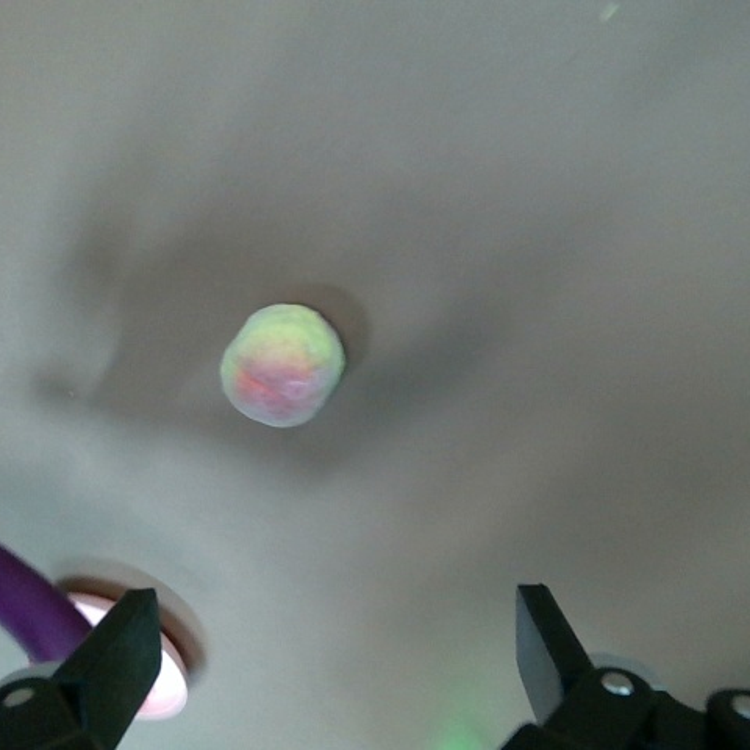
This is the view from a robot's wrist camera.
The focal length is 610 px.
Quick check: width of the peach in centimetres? About 7.1 centimetres.
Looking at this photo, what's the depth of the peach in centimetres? About 36.1 centimetres.
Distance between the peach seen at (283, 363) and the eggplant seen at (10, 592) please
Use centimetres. About 24.3 centimetres.
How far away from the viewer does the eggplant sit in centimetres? About 39.6 centimetres.
